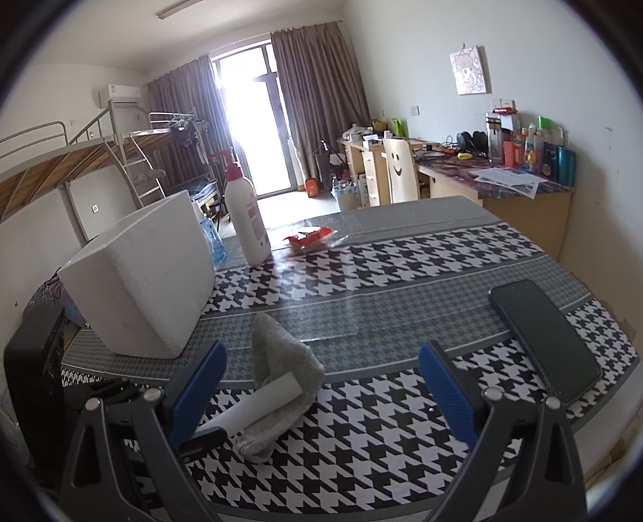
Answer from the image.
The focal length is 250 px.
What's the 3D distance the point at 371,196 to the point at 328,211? about 0.83 m
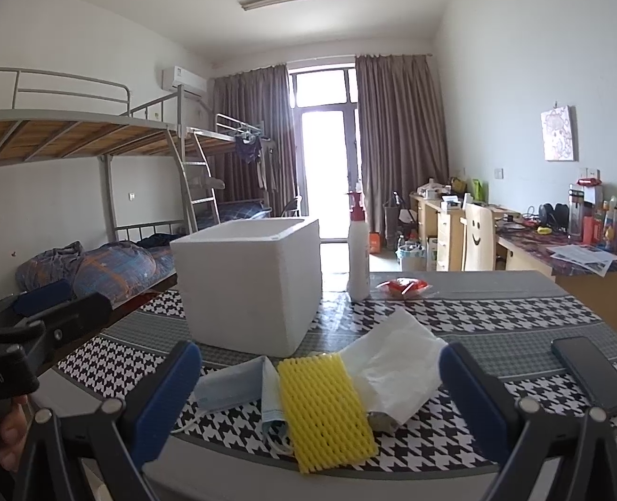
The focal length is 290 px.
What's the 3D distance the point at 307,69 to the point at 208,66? about 1.60 m
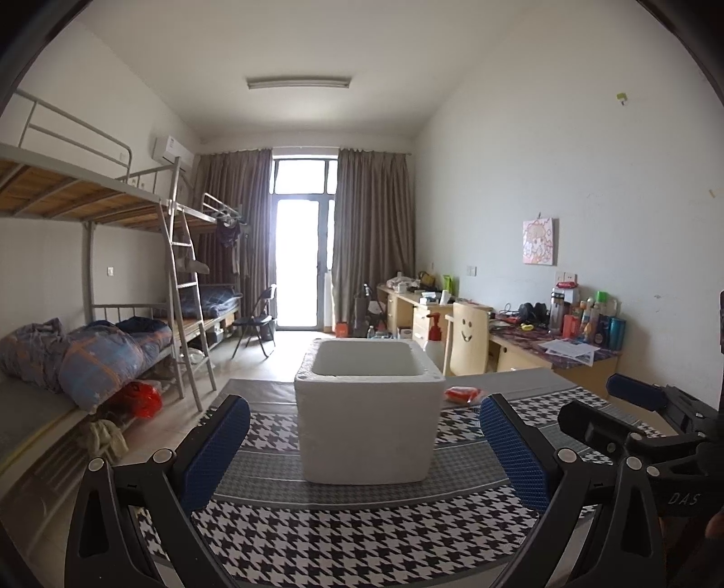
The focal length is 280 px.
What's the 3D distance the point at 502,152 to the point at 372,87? about 1.78 m
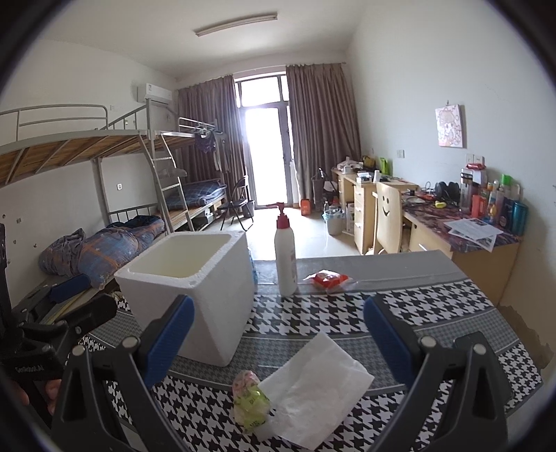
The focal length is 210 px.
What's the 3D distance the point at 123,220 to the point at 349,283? about 2.77 m
